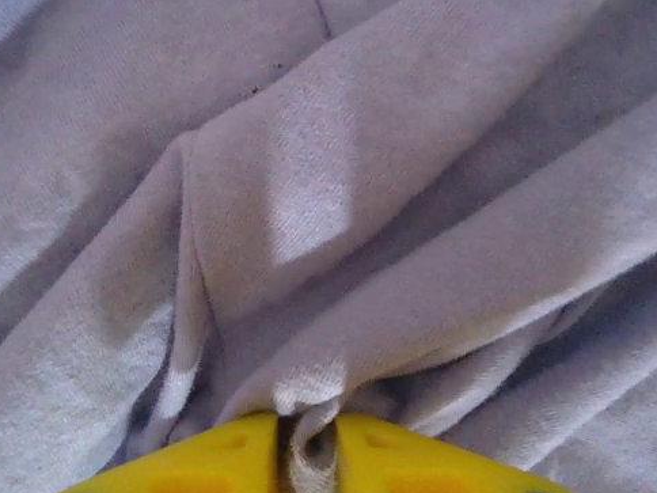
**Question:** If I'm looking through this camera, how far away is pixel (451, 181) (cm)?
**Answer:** 10.7 cm

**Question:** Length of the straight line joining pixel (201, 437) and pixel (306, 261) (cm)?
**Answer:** 3.7 cm

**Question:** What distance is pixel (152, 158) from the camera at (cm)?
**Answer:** 10.9 cm

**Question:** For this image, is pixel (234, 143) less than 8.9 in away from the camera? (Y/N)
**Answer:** Y

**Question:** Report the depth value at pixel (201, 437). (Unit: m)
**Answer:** 0.079 m

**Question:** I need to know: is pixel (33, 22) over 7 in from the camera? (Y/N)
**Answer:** N

